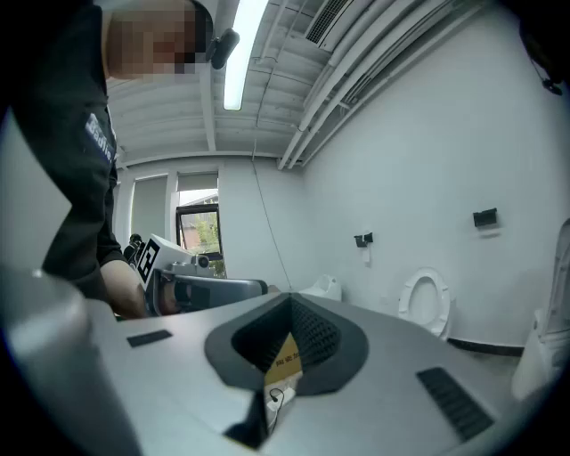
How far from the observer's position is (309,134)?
64.02 inches

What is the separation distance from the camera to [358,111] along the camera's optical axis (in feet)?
3.958

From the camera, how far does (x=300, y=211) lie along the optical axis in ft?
7.816

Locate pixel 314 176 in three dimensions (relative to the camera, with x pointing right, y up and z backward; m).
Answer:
(0.470, 0.841, -2.204)

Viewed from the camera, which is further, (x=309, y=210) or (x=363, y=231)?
(x=309, y=210)

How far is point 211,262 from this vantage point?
1.968 meters

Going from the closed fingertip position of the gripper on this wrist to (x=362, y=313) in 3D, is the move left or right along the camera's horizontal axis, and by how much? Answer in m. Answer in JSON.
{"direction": "right", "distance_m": 0.052}

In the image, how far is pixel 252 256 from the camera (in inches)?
78.40

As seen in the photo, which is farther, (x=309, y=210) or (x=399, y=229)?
(x=309, y=210)

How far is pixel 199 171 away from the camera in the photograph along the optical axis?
6.633 ft

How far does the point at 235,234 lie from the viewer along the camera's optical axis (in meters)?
1.967

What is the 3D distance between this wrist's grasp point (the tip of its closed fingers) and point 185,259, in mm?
173

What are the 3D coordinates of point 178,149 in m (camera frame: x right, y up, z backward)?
(-1.778, 1.252, -1.660)

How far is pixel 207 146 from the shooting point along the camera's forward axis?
1.818 metres

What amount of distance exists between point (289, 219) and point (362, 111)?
1.864 meters

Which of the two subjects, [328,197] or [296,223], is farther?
[296,223]

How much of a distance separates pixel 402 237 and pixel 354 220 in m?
0.612

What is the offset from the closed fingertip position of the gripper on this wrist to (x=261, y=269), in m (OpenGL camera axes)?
(-0.394, -0.622, -1.889)

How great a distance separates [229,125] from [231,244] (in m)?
1.801

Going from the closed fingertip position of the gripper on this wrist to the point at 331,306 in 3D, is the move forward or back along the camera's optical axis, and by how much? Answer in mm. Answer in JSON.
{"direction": "back", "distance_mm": 28}

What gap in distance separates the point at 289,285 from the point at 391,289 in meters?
1.458

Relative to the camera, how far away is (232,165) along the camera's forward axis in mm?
2152

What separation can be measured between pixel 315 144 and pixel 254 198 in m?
1.374

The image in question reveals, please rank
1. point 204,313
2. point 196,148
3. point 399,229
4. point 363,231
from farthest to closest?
1. point 196,148
2. point 363,231
3. point 399,229
4. point 204,313

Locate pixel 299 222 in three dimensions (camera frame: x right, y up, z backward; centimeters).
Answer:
(21.5, 6.2, -233.5)

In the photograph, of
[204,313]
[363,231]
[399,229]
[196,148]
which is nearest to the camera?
[204,313]

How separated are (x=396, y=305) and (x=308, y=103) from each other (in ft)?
8.144
